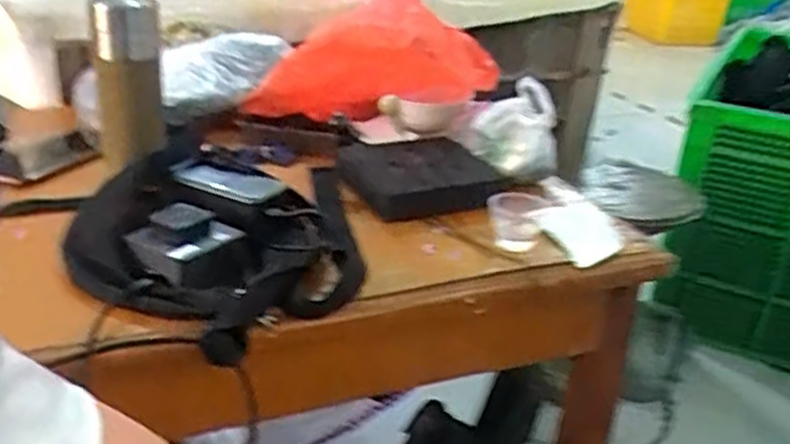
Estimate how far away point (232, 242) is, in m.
0.645
